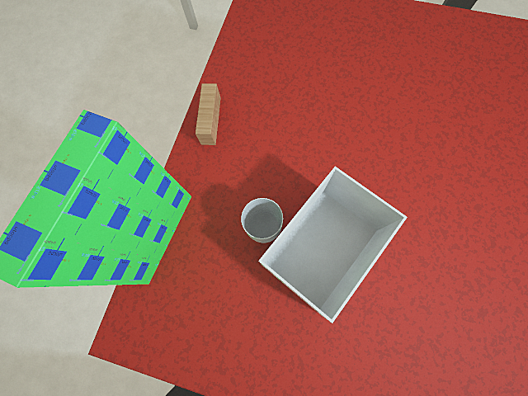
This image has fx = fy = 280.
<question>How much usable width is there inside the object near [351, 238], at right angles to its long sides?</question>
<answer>0.102 metres</answer>
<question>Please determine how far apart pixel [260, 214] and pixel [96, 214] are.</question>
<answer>0.237 metres</answer>
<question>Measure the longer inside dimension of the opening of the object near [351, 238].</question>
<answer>0.151 metres</answer>
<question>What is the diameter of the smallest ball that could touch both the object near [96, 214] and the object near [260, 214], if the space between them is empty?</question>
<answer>0.104 metres</answer>
